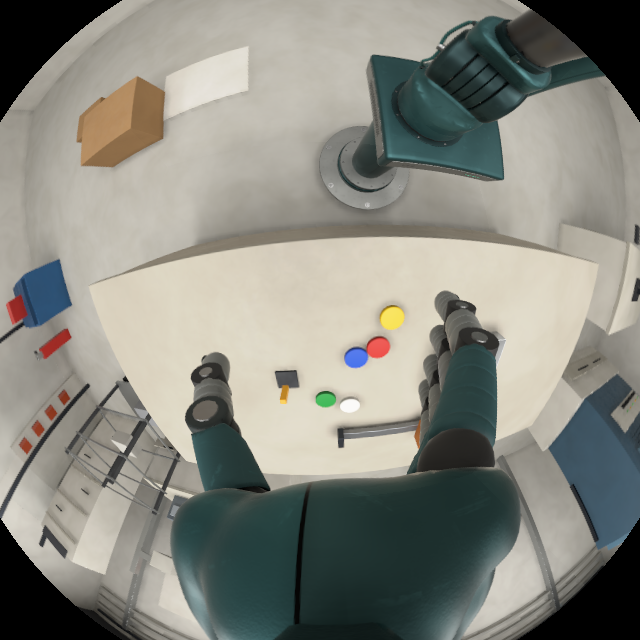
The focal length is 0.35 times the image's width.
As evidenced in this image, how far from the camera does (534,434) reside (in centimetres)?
158.9

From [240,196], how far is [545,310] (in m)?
1.488

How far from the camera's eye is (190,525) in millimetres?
28

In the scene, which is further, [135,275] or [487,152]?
[135,275]

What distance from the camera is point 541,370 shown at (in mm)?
622

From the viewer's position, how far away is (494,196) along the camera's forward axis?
100.3 centimetres

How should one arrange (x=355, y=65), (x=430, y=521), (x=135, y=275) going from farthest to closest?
(x=355, y=65)
(x=135, y=275)
(x=430, y=521)

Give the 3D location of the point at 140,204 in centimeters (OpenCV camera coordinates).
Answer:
(-119.4, -76.9, 103.4)

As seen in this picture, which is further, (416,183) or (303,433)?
(416,183)

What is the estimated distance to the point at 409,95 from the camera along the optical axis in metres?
0.235

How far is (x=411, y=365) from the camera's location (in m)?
0.582

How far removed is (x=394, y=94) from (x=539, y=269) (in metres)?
0.618

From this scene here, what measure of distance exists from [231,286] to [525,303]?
834 mm

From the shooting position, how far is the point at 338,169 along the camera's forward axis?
0.947 meters

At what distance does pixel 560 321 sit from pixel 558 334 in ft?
0.212

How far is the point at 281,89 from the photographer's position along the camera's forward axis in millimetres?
777

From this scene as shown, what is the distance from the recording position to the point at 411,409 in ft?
2.182

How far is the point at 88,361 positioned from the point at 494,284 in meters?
3.504

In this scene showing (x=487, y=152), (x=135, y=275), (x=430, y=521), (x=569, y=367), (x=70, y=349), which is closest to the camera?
(x=430, y=521)

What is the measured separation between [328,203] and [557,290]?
3.690ft

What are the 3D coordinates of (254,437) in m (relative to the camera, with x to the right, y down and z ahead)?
(-0.242, 0.434, 0.737)

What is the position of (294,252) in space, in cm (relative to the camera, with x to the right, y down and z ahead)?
(-5.3, -14.0, 45.4)

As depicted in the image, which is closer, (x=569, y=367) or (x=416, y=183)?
(x=416, y=183)
